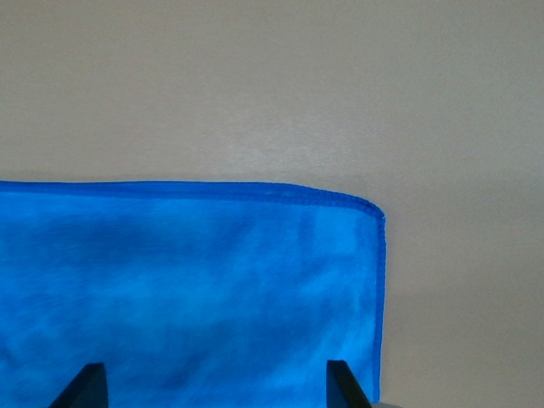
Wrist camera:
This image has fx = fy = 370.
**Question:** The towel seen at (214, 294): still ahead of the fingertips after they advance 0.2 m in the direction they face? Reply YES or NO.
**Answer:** NO.

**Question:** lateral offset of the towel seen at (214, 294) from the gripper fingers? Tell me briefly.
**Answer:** Looks like 0.005 m to the left.

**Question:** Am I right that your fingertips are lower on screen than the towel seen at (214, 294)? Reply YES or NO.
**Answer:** YES.

